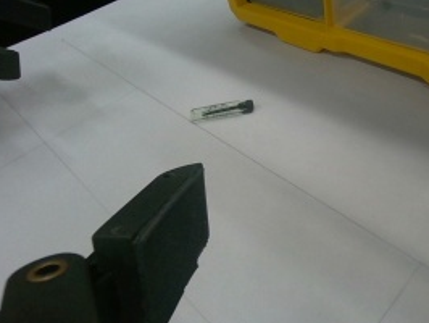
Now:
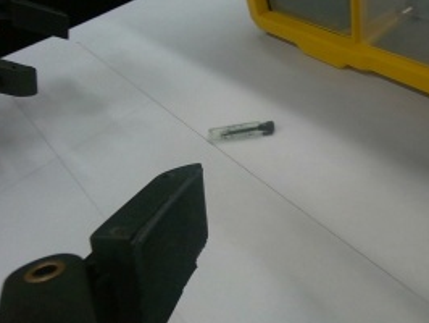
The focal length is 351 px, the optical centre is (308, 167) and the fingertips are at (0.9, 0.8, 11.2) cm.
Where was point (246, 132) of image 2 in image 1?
[226, 111]
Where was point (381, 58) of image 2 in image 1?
[353, 39]
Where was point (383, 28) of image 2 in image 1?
[355, 12]
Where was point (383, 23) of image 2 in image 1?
[355, 8]
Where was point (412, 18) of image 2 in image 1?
[382, 3]
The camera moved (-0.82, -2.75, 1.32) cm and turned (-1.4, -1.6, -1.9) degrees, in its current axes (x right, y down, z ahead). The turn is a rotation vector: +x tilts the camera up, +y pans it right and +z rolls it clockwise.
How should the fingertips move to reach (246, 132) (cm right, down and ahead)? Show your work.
In image 1: (226, 111)
Lens distortion: small
Without the rotation = (226, 111) rotated by (1.4, 1.6, 1.9) degrees = (238, 100)
Disparity in y = 100 - 132 = -32 px
Pixels from centre = 100 - 167 = -67 px
Depth = (focal length * move down - pixels from centre * move ahead) / disparity = (351 * (-2.75) - (-67) * 1.32) / (-32) = (-965.25 - (-88.44)) / (-32) = -876.81 / (-32) = 27.4 cm
Right of the camera = (x - centre x) * depth / focal length = (246 - 308) * 27.4 / 351 = -4.8 cm
Down from the camera = (y - centre y) * depth / focal length = (132 - 167) * 27.4 / 351 = -2.7 cm
From the fingertips = (right, down, depth) - fingertips = (-4.8, -2.7, 27.4) - (0.9, 0.8, 11.2) = (-5.7, -3.5, 16.2) cm
Would the fingertips close on that exact spot? no
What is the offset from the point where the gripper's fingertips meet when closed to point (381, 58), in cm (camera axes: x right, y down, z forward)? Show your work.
In image 1: (353, 39)
Lens distortion: small
Without the rotation = (353, 39) rotated by (1.4, 1.6, 1.9) degrees = (368, 30)
Disparity in y = 30 - 58 = -28 px
Pixels from centre = 30 - 167 = -137 px
Depth = (focal length * move down - pixels from centre * move ahead) / disparity = (351 * (-2.75) - (-137) * 1.32) / (-28) = (-965.25 - (-180.84)) / (-28) = -784.41 / (-28) = 28.0 cm
Right of the camera = (x - centre x) * depth / focal length = (381 - 308) * 28.0 / 351 = 5.8 cm
Down from the camera = (y - centre y) * depth / focal length = (58 - 167) * 28.0 / 351 = -8.7 cm
From the fingertips = (right, down, depth) - fingertips = (5.8, -8.7, 28.0) - (0.9, 0.8, 11.2) = (4.9, -9.5, 16.8) cm
Would the fingertips close on that exact spot? no
